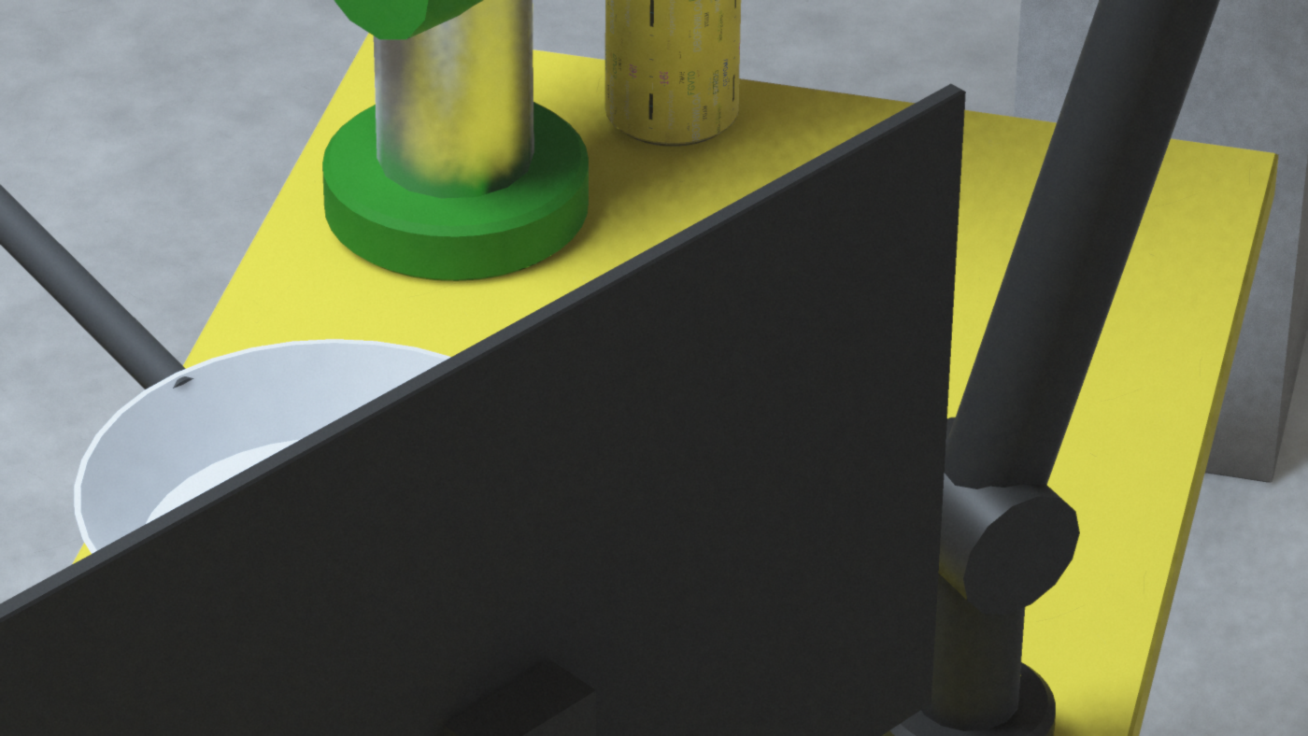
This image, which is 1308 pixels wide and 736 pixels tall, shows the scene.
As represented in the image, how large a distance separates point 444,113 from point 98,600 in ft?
2.92

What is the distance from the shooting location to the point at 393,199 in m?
2.48

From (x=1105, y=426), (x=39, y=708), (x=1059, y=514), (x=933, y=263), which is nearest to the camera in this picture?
(x=39, y=708)

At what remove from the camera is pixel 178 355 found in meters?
3.73

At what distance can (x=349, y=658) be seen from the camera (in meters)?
1.70

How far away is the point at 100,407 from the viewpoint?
3.68m

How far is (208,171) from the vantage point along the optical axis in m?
3.95

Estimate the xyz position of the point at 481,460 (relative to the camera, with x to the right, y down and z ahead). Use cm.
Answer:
(-6.2, 3.3, 170.4)

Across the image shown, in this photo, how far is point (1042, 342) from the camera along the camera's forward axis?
2.03 meters

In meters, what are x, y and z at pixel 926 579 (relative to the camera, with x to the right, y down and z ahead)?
(0.113, 0.088, 1.958)

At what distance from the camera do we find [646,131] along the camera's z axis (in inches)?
101.41

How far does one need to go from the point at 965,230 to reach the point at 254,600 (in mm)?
939

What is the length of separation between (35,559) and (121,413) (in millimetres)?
1240

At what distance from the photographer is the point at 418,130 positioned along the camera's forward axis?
2457 mm

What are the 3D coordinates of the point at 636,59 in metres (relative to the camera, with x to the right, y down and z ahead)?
(-0.009, -0.167, 2.552)

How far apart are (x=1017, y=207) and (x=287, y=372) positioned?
0.43 meters

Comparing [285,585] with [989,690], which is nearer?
[285,585]

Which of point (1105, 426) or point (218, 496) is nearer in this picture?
point (218, 496)

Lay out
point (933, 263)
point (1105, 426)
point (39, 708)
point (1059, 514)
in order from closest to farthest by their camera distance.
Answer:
point (39, 708) < point (933, 263) < point (1059, 514) < point (1105, 426)

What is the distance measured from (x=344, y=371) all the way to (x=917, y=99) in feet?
5.74

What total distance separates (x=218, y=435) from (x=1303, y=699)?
128.1cm

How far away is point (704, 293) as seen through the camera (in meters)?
1.76

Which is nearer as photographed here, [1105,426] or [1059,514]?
[1059,514]
